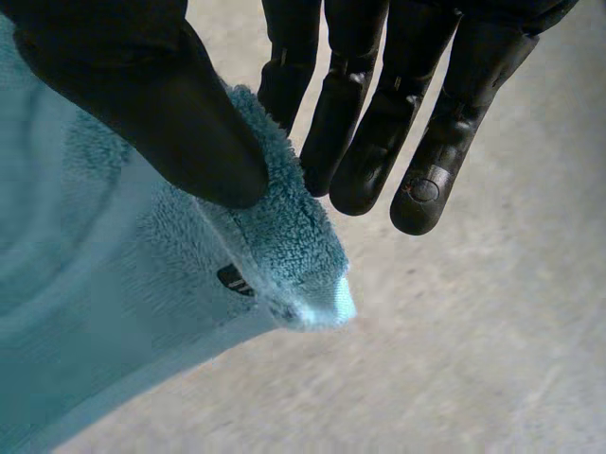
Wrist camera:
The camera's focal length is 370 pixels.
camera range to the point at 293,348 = 66.3 centimeters
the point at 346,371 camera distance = 69.1 centimeters
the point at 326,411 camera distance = 67.5 centimeters
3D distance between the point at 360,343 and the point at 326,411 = 13.6 centimeters
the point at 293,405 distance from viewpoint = 65.4 centimeters
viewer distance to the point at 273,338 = 65.5 centimeters
